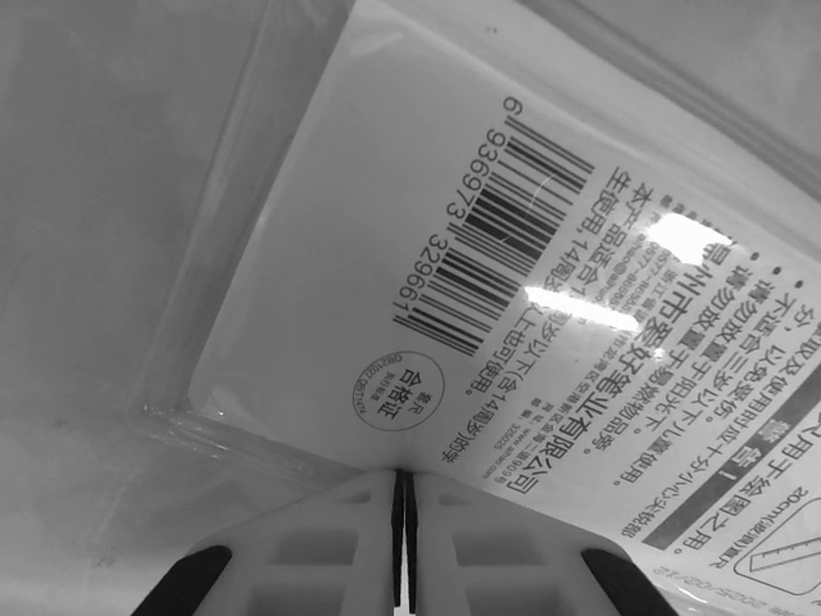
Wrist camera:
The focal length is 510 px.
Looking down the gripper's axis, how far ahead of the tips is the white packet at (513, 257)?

0.009 meters

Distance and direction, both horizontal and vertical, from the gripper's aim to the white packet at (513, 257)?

Right: 0.017 meters / up: 0.044 meters

